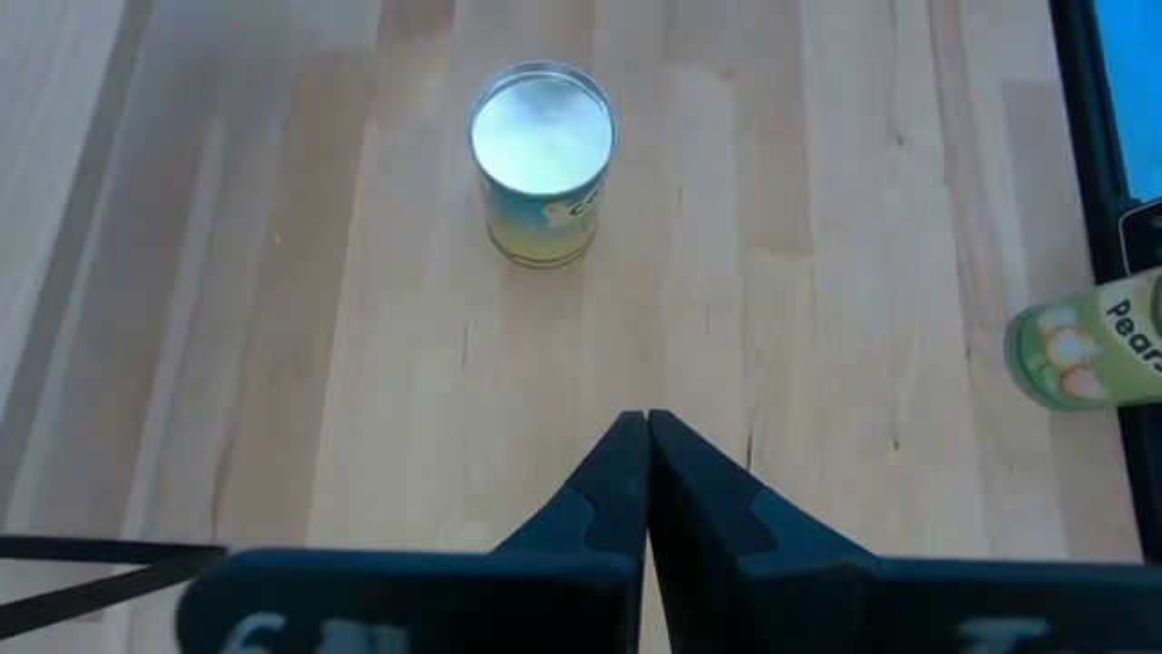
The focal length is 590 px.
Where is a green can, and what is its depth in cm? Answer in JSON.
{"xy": [1083, 342], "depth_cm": 30.8}
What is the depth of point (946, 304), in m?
0.364
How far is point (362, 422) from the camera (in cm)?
32.5
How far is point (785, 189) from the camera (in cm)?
37.4
